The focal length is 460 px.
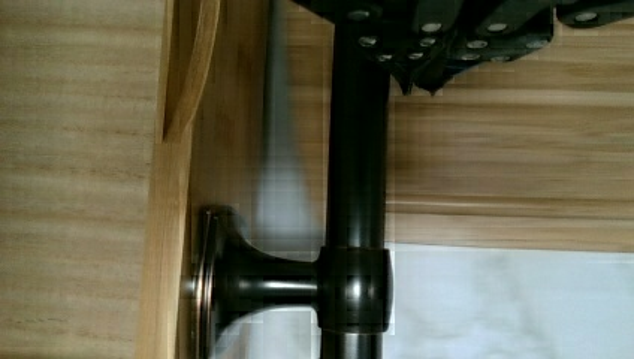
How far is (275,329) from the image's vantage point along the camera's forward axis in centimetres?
22.9

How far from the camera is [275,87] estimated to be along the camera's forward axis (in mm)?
230

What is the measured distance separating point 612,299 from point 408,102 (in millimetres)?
135

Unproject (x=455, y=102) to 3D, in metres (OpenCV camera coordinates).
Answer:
(0.065, -0.036, 0.228)

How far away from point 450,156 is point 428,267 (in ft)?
0.182

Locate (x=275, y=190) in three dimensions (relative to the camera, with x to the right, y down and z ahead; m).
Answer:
(-0.023, 0.008, 0.225)

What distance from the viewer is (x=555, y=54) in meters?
0.227

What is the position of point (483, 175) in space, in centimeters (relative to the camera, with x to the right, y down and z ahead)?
(7.7, 0.1, 22.3)

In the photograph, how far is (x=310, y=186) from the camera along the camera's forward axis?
0.223 m

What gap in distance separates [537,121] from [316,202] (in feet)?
0.373

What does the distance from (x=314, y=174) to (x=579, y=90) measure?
0.439ft

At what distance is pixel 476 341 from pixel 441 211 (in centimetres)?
6.6

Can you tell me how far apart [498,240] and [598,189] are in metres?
0.051

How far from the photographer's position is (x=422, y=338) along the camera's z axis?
0.742 ft

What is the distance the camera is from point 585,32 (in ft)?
0.742

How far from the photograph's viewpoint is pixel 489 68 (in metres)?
0.228

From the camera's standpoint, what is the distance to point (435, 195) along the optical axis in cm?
22.4

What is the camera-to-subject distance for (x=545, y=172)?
0.220 meters
